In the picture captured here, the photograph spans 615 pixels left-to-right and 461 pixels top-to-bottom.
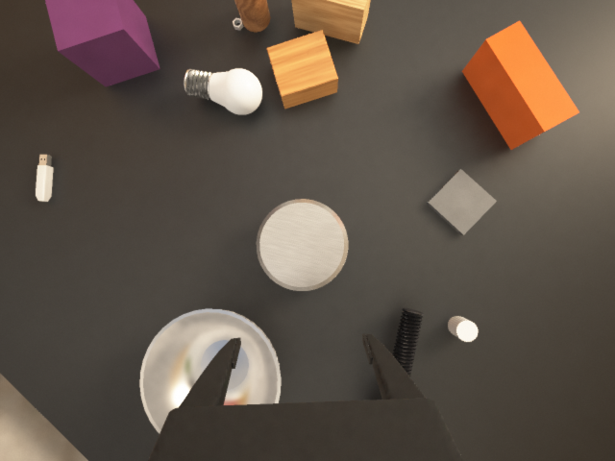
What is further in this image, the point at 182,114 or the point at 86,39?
the point at 182,114

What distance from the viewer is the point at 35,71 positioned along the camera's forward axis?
1.177 ft

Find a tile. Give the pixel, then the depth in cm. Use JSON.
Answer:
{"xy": [461, 202], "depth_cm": 31.6}

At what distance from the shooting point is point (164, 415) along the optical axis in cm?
29.1

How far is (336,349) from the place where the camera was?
0.320 metres

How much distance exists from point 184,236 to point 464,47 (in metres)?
0.348

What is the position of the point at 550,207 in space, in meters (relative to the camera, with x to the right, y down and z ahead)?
(0.238, -0.022, 0.317)

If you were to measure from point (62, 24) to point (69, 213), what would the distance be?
0.588ft

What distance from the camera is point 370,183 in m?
0.329

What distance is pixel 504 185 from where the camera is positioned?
12.62 inches

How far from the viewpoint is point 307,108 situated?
338 millimetres

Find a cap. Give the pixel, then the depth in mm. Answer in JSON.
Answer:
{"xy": [462, 328], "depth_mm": 293}

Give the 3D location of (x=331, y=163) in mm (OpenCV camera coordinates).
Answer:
(24, -69, 332)

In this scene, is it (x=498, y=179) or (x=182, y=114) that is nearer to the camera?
(x=498, y=179)

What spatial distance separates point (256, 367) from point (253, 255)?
11.0 centimetres

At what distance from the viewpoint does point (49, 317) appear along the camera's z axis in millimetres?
339

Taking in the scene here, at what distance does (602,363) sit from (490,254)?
14.3 centimetres

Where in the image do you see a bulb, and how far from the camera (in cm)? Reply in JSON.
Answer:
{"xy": [226, 88], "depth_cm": 30.3}

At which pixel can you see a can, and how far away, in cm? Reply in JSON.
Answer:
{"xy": [302, 245], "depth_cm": 29.3}

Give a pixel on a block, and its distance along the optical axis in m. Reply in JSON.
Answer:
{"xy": [304, 69], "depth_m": 0.311}

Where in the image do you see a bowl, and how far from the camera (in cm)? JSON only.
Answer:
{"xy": [195, 351], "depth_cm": 32.3}

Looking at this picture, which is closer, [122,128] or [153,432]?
[153,432]

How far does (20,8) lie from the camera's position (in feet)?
1.197
